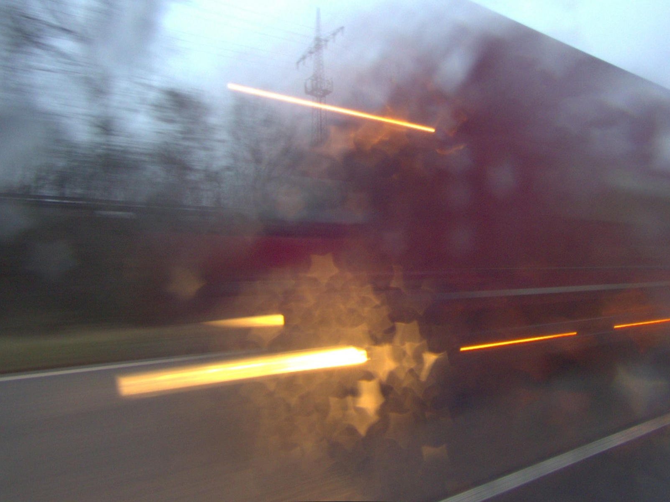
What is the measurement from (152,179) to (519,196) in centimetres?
938

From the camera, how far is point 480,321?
12.5ft

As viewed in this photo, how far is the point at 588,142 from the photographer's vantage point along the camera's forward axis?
14.1 feet

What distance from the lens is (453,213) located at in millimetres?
3366

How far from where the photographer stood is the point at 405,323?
3.50 metres

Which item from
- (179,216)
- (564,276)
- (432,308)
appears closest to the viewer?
(432,308)

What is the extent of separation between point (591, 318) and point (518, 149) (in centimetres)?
195

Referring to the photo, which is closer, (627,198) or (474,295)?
(474,295)

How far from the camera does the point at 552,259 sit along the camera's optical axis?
4163 millimetres

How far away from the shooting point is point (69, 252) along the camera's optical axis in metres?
9.43

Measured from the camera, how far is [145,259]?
10.4 m

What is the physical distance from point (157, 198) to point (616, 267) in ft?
32.1

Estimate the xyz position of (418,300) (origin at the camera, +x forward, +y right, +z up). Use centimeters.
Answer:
(358, 73, -42)

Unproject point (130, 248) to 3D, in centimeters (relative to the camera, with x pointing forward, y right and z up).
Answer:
(1075, -525, 5)

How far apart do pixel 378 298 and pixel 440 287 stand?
572 mm

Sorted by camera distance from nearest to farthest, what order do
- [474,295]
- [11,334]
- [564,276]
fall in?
[474,295], [564,276], [11,334]

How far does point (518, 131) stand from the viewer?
4.26 metres

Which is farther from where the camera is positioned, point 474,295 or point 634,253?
point 634,253

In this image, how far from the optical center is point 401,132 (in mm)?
3908

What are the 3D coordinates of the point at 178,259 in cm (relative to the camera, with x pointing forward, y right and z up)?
(1185, -444, -24)

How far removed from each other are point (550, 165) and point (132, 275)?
9.69 metres

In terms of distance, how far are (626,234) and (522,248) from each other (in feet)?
5.62

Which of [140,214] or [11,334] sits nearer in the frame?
[11,334]
